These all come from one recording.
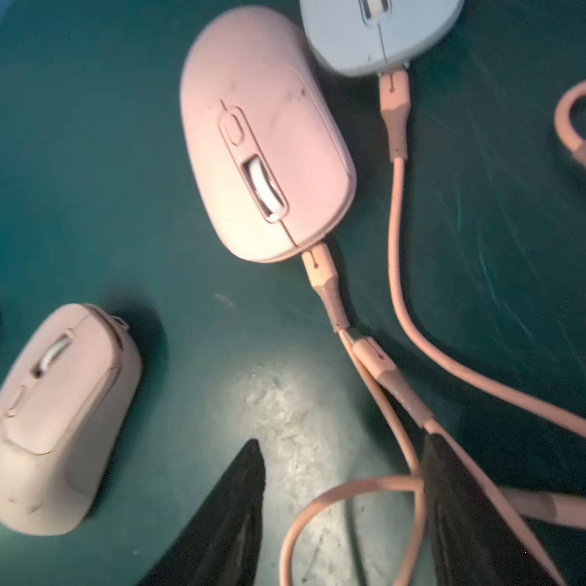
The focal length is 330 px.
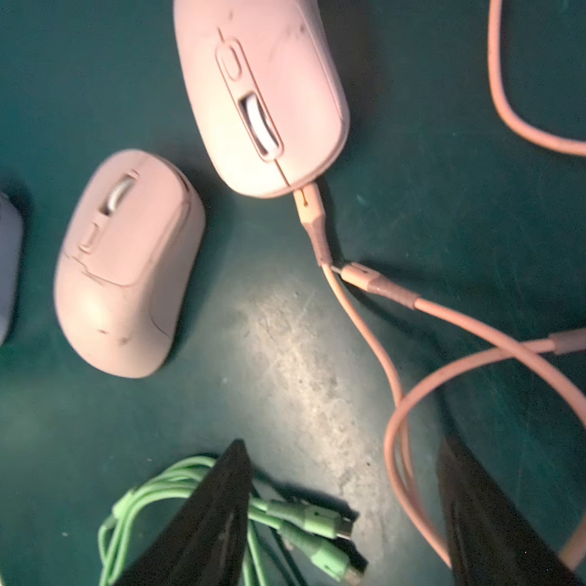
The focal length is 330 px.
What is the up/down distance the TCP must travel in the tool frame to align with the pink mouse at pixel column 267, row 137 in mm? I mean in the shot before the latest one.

up: 77

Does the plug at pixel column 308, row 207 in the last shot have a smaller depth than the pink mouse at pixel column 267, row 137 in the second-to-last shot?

No

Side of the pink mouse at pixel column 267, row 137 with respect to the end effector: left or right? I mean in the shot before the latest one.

left

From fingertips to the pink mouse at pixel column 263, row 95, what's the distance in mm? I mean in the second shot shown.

109

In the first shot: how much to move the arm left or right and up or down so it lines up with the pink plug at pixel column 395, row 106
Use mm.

right: 21, up: 85

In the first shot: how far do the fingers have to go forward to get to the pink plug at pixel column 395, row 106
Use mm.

72

